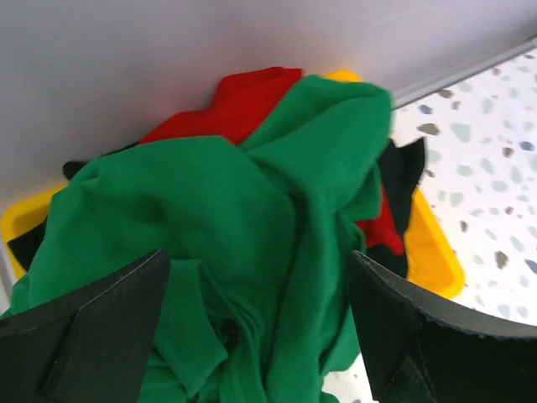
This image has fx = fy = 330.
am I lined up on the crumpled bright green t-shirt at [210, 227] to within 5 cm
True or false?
True.

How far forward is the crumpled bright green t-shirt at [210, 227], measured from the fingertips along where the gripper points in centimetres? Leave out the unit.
2.8

